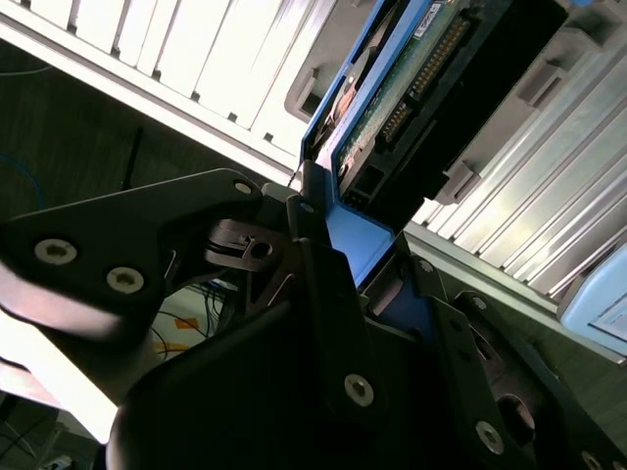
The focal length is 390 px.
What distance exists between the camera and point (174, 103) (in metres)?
0.380

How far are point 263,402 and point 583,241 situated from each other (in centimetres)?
50.2

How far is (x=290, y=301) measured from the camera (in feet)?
0.284

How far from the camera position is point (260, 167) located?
41.1cm

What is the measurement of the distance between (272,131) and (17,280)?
34.9 centimetres

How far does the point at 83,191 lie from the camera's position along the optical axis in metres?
1.372

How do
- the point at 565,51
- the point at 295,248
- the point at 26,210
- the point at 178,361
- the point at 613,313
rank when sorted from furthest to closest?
the point at 26,210, the point at 613,313, the point at 565,51, the point at 295,248, the point at 178,361

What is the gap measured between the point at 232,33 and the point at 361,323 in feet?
1.121

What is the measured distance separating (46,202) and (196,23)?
53.93 inches

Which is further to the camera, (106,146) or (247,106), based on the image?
(106,146)

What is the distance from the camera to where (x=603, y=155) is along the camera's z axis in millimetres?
393

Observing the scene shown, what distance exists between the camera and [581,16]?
304mm

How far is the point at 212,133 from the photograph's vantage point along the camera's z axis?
1.290 feet

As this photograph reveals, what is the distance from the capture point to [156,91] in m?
0.374

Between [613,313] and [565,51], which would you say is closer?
[565,51]

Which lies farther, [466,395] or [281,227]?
[281,227]

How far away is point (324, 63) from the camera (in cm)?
34.9

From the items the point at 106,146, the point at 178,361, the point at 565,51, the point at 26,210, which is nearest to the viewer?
the point at 178,361

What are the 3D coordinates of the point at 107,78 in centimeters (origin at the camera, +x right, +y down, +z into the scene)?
(-19.6, -14.7, 36.7)

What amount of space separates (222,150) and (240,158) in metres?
0.019

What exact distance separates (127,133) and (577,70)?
124.6cm

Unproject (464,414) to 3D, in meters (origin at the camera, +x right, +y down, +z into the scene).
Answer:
(0.028, 0.033, 0.071)

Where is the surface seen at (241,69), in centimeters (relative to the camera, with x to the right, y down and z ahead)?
(-6.6, -15.4, 36.2)
